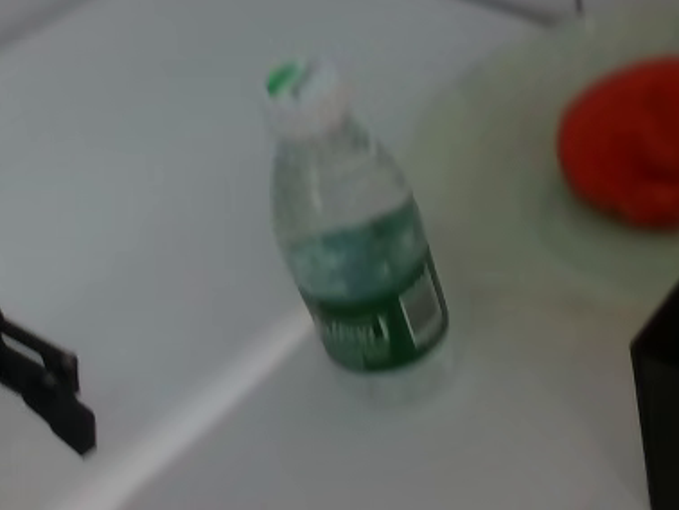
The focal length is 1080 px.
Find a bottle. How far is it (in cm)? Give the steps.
Location: (347, 218)
Edge pixels: (286, 258), (414, 202)
Apparent span = √((414 − 286)² + (258 − 202)²) = 140 px
True span ≈ 5.7 cm
Distance from the camera = focal length × true span ÷ apparent span = 1080 × 5.7 ÷ 140 = 44.0 cm
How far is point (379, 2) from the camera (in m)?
0.780
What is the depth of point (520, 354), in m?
0.504
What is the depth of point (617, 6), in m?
0.586
